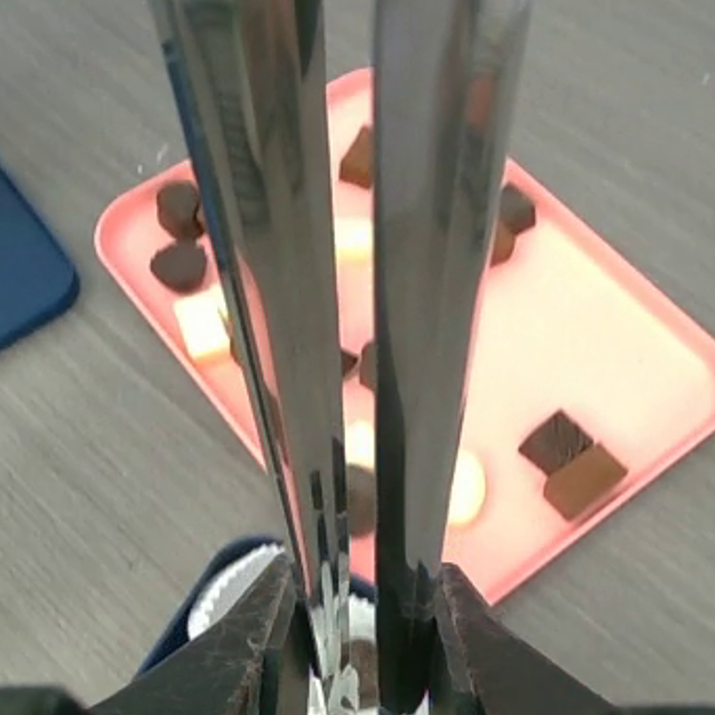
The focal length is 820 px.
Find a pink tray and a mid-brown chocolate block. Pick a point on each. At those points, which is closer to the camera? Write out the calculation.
Pink tray: pixel (582, 339), depth ≈ 42.7 cm
Mid-brown chocolate block: pixel (586, 481), depth ≈ 37.8 cm
Depths: 37.8 < 42.7
Closer: mid-brown chocolate block
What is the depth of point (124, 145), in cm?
49.0
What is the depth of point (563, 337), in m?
0.428
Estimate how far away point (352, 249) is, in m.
0.450
